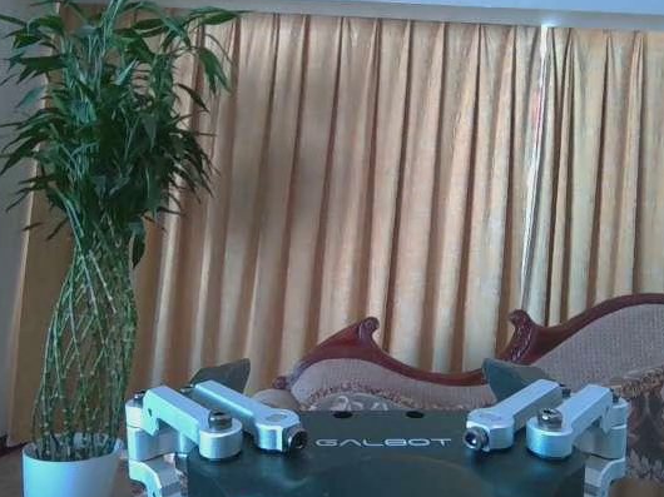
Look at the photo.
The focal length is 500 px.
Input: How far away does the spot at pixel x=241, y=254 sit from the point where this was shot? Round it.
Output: 251 centimetres.
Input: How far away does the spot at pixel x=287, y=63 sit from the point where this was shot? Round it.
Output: 254 centimetres.
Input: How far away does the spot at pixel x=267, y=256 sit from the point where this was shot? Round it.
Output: 250 centimetres.
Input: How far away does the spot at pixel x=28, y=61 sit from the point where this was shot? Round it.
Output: 179 centimetres.
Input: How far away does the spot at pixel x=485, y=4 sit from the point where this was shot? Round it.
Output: 217 centimetres.
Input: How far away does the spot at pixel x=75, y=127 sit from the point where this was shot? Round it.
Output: 174 centimetres.
